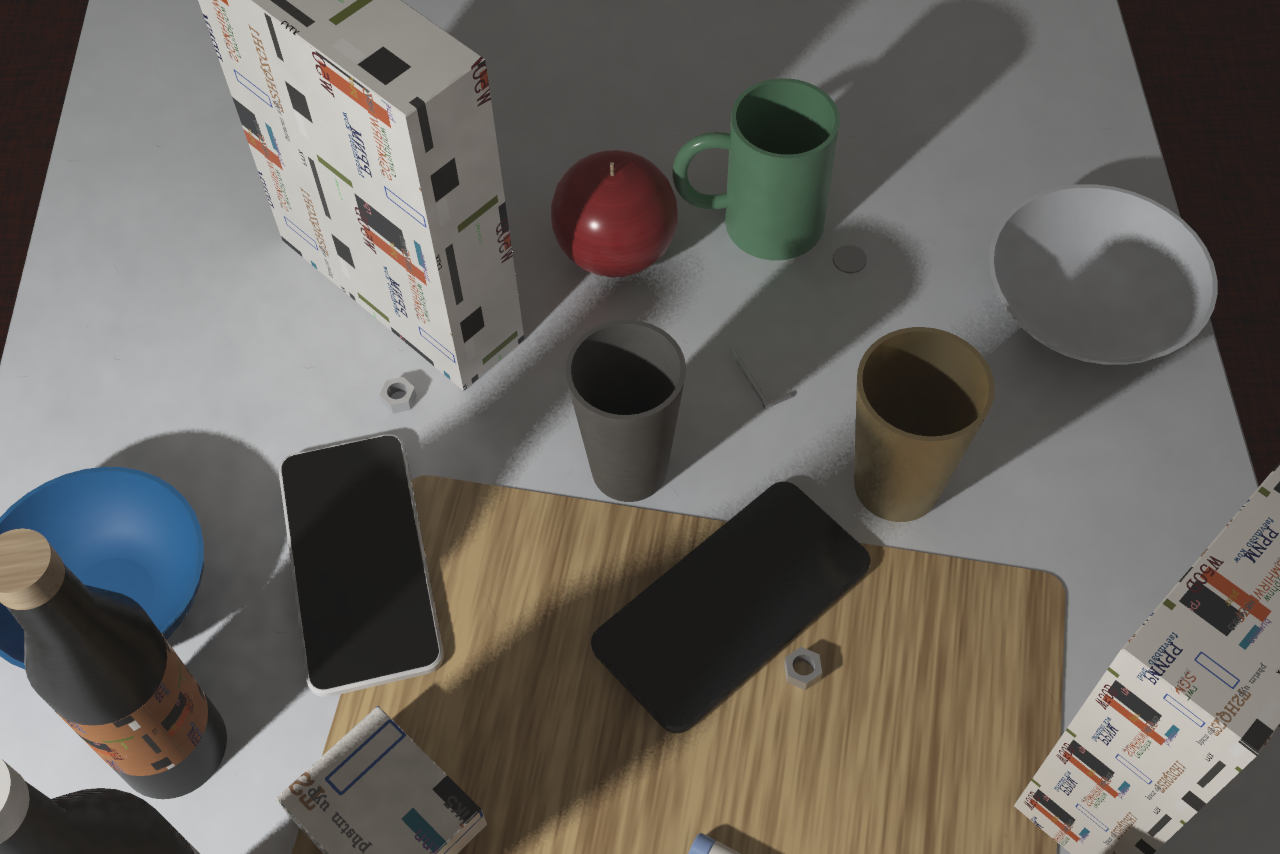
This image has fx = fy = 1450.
**What is the distance between the camera and the box located at [381, 797]? In centimetres, please.**
Approximately 75.7 cm.

**The cup located at [627, 385] — depth? In centimetres, please.**
Approximately 85.9 cm.

**Could you tell me how far apart the cup located at [627, 385] and the box located at [381, 797] really are? In centimetres, please.**
Approximately 27.3 cm.

**Which of these is closer to the viewer: the surface at [105, 235] or the phone located at [358, 566]?**
The phone located at [358, 566].

**Which of these is closer to the viewer: the surface at [1119, 809] or the surface at [409, 575]?**
The surface at [1119, 809].

